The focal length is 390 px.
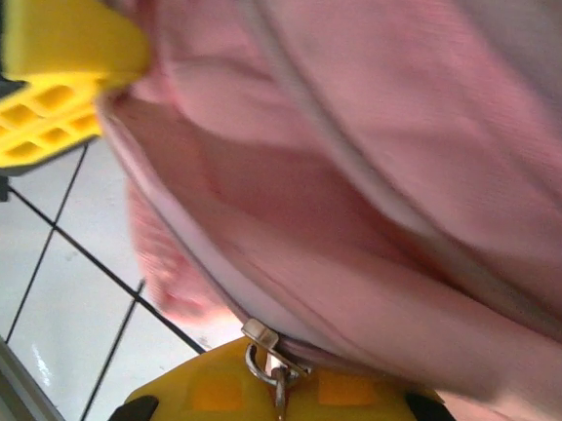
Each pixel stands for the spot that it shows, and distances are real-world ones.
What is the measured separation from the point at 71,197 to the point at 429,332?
268 millimetres

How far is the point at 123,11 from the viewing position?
0.127m

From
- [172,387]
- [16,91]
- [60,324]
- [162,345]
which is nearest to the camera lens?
[172,387]

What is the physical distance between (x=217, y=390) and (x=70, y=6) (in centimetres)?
10.7

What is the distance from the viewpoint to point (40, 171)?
0.955ft

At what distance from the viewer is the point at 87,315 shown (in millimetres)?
245

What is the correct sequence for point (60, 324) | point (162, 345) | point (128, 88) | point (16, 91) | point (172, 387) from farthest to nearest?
point (60, 324), point (162, 345), point (128, 88), point (16, 91), point (172, 387)

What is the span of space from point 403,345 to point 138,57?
111 mm

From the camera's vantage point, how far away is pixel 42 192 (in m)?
0.286

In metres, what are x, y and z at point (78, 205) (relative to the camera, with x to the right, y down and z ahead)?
(-0.142, -0.004, 0.264)

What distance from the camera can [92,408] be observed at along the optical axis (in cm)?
23.2

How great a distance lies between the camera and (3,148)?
11.8 cm

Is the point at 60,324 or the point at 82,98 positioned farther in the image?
the point at 60,324

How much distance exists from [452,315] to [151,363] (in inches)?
7.47

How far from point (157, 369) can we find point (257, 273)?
16.9 centimetres

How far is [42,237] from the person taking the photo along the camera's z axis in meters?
0.278

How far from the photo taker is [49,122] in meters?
0.117

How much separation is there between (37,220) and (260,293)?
0.905ft

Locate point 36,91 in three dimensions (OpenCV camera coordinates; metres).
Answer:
(-0.065, -0.032, 0.101)

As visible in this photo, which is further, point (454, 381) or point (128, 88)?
point (128, 88)

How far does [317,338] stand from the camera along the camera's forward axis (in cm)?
7.1

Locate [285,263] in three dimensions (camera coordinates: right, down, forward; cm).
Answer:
(0.1, 1.1, 7.7)

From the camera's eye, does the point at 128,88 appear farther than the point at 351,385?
Yes
